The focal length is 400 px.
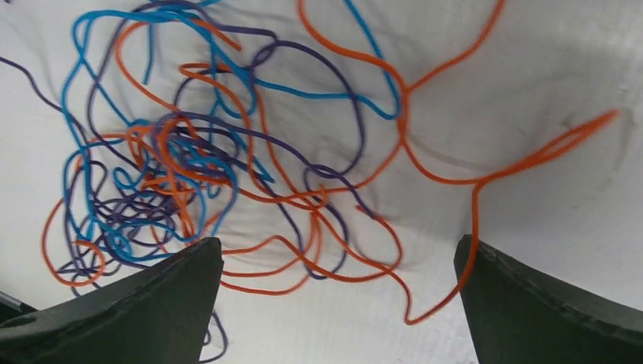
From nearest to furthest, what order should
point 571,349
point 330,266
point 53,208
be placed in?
point 571,349, point 330,266, point 53,208

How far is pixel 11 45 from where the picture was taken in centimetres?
19.7

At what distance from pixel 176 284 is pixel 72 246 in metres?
0.184

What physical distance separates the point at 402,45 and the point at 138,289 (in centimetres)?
10.5

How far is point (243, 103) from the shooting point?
6.42 inches

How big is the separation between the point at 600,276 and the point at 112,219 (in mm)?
227

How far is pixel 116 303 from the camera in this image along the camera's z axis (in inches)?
3.32

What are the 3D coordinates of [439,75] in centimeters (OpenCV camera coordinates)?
(3.8, -3.5, 13.1)

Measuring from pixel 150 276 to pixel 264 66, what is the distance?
3.43 inches

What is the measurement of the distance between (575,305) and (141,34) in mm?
176

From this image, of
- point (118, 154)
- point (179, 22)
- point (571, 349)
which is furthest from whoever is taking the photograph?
point (118, 154)

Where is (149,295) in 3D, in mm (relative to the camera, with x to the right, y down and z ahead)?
(-40, 26, 94)

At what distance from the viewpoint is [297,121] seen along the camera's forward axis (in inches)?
6.20

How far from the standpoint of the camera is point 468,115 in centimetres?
13.2

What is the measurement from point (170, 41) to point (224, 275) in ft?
0.375

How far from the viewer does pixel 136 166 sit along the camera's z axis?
0.653 ft

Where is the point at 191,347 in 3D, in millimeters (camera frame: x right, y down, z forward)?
(-39, 49, 119)

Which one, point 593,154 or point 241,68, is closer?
point 593,154

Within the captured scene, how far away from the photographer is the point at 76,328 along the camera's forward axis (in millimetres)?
69

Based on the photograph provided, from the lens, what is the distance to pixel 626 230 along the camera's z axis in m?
0.127

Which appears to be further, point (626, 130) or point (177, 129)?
point (177, 129)

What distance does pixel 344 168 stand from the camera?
0.158m

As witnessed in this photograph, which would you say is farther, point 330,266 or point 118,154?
point 118,154
